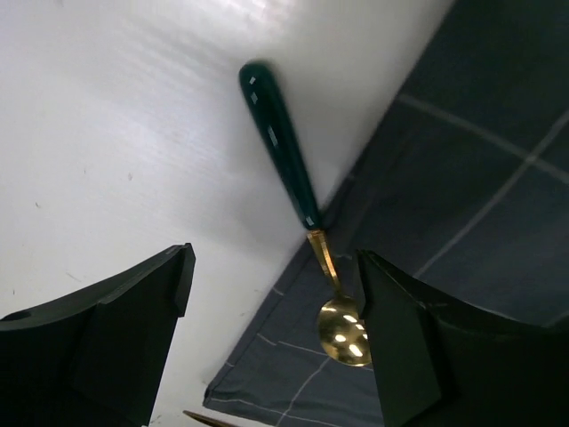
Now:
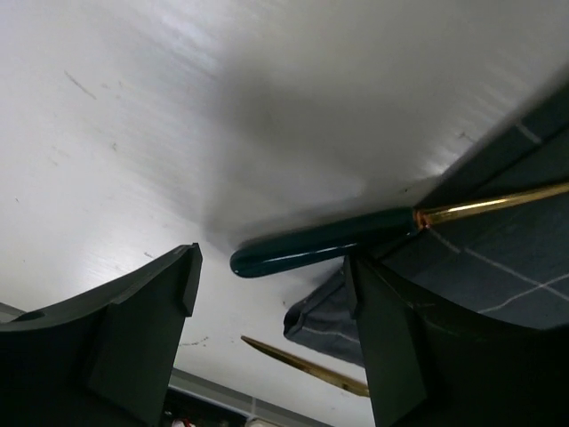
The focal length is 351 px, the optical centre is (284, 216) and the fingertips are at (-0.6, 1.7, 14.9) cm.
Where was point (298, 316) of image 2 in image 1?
[209, 391]
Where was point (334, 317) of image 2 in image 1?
[233, 389]
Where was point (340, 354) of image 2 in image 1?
[244, 415]
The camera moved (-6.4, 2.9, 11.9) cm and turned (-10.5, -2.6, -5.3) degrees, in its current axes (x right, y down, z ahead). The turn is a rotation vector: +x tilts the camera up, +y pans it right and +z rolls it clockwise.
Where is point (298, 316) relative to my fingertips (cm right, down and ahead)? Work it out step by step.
Match in image 1: (209, 391)
Lens distortion: small
Corrected for the turn = (209, 391) rotated by (10.5, 2.6, 5.3) degrees = (218, 309)
Parallax in x = 218 − 298 = -80 px
Pixels from centre = 218 − 284 = -66 px
Depth = (focal length × move right − pixels from centre × move ahead) / parallax = (351 × (-6.4) − (-66) × 11.9) / (-80) = (-2246.4 − (-785.4)) / (-80) = -1461 / (-80) = 18.3 cm
Right of the camera = (x − centre x) × depth / focal length = (298 − 284) × 18.3 / 351 = 0.7 cm
Down from the camera = (y − centre y) × depth / focal length = (316 − 216) × 18.3 / 351 = 5.2 cm
From the fingertips = (right, down, depth) − fingertips = (0.7, 5.2, 18.3) − (-0.6, 1.7, 14.9) = (1.3, 3.5, 3.4) cm
Would the fingertips close on that exact spot? no
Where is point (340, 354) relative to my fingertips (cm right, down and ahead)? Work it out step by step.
Match in image 1: (244, 415)
Lens distortion: small
Corrected for the turn = (244, 415) rotated by (10.5, 2.6, 5.3) degrees = (249, 333)
Parallax in x = 249 − 340 = -91 px
Pixels from centre = 249 − 284 = -35 px
Depth = (focal length × move right − pixels from centre × move ahead) / parallax = (351 × (-6.4) − (-35) × 11.9) / (-91) = (-2246.4 − (-416.5)) / (-91) = -1829.9 / (-91) = 20.1 cm
Right of the camera = (x − centre x) × depth / focal length = (340 − 284) × 20.1 / 351 = 3.2 cm
Down from the camera = (y − centre y) × depth / focal length = (354 − 216) × 20.1 / 351 = 7.9 cm
From the fingertips = (right, down, depth) − fingertips = (3.2, 7.9, 20.1) − (-0.6, 1.7, 14.9) = (3.8, 6.2, 5.2) cm
Would the fingertips close on that exact spot? no
